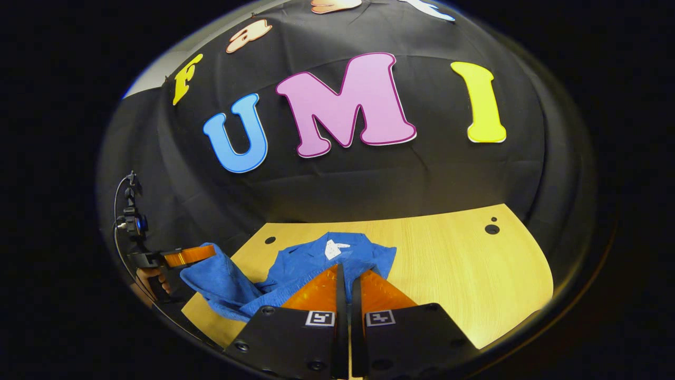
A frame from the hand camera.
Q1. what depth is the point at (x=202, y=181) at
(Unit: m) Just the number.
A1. 0.741

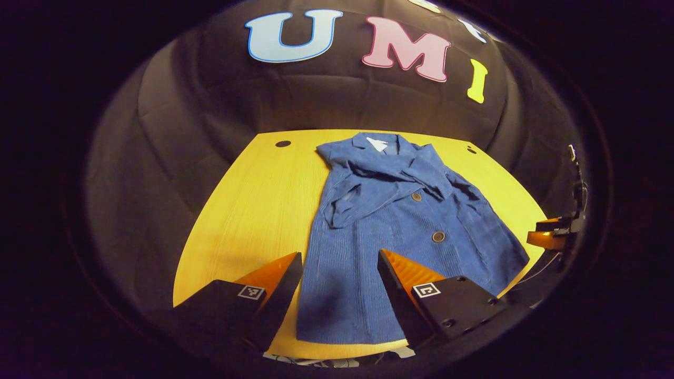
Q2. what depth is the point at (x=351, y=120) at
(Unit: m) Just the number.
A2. 0.634

